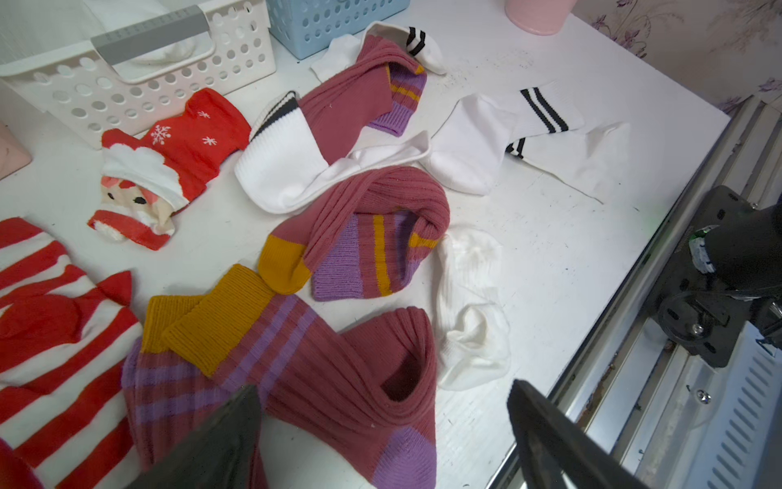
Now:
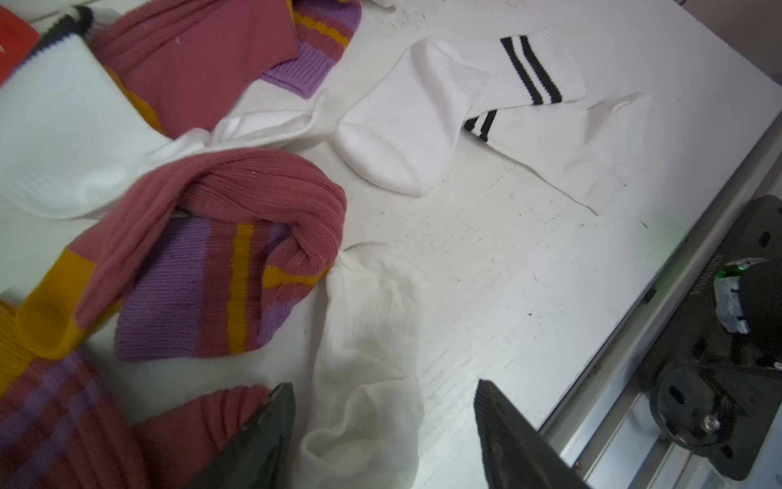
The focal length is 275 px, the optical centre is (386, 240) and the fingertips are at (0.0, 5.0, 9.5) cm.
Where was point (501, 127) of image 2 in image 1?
[529, 149]
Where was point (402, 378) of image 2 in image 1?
[494, 304]
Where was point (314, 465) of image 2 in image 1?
[455, 352]
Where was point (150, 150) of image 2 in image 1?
[318, 173]
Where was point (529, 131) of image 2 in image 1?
[549, 150]
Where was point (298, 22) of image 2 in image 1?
[390, 88]
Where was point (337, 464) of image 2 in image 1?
[467, 353]
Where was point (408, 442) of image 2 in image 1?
[505, 342]
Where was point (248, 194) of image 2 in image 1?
[396, 192]
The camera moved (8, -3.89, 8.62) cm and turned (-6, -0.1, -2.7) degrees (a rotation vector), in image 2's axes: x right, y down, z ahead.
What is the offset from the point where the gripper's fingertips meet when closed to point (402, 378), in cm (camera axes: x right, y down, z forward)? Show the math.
In image 1: (494, 304)
Lens distortion: small
With the camera's turn undone = (494, 304) rotated by (6, 0.1, 2.7) degrees = (490, 279)
Shift in y = 279 - 378 = -99 px
Pixels from centre = 279 - 240 = 39 px
Depth = (focal length × move down - pixels from centre × move ahead) / shift = (275 × (-3.89) - 39 × 8.62) / (-99) = (-1069.75 - 336.18) / (-99) = -1405.93 / (-99) = 14.2 cm
Right of the camera ≈ 0.8 cm
Down from the camera ≈ 6.7 cm
From the fingertips = (right, down, depth) - fingertips = (0.8, 6.7, 14.2) - (0.0, 5.0, 9.5) = (0.8, 1.7, 4.7) cm
If I closed now, would that point be between the fingertips? no
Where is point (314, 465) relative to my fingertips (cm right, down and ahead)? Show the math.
In image 1: (455, 352)
Lens distortion: small
With the camera's turn undone = (455, 352) rotated by (6, 0.1, 2.7) degrees = (448, 323)
Shift in y = 323 - 465 = -142 px
Pixels from centre = 323 - 240 = 83 px
Depth = (focal length × move down - pixels from centre × move ahead) / shift = (275 × (-3.89) - 83 × 8.62) / (-142) = (-1069.75 - 715.46) / (-142) = -1785.21 / (-142) = 12.6 cm
Right of the camera ≈ -3.3 cm
Down from the camera ≈ 9.7 cm
From the fingertips = (right, down, depth) - fingertips = (-3.3, 9.7, 12.6) - (0.0, 5.0, 9.5) = (-3.3, 4.7, 3.1) cm
If I closed now, would that point be between the fingertips? no
